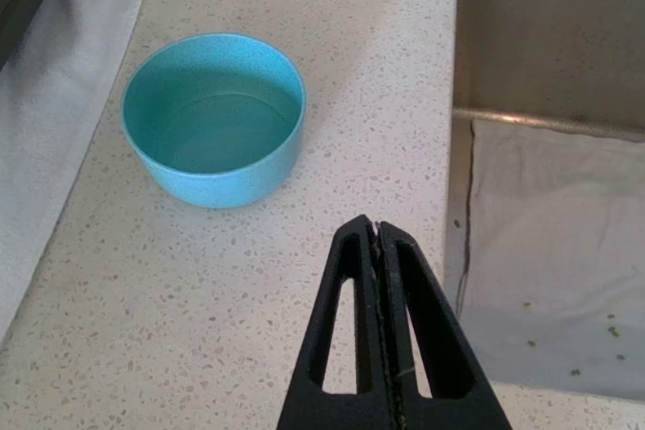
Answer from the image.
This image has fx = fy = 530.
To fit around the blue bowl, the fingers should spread 11.0 cm.
